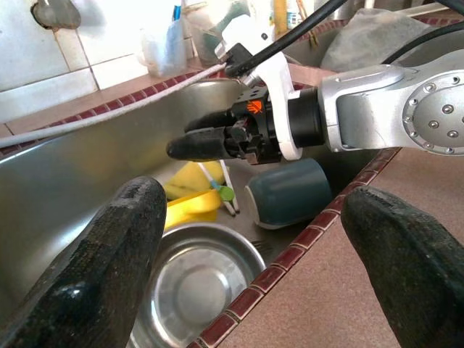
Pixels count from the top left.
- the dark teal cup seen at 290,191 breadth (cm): 9.5
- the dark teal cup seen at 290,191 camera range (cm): 36.0
